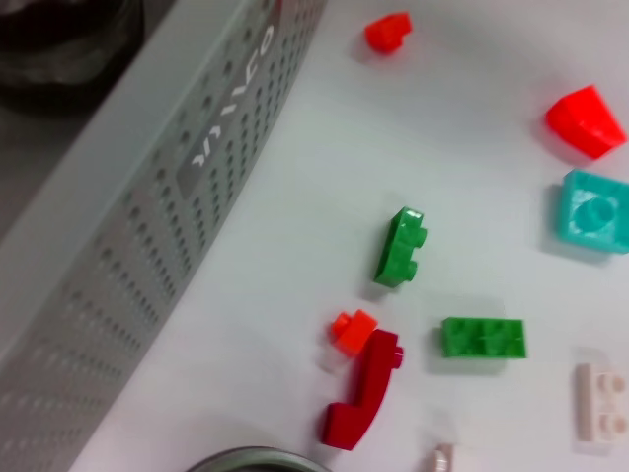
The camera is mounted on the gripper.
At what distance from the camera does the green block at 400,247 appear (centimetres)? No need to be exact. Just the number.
25
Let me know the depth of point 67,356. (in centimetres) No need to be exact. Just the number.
13
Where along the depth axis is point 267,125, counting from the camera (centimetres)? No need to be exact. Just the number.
23
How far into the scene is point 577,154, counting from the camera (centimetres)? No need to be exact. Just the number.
29
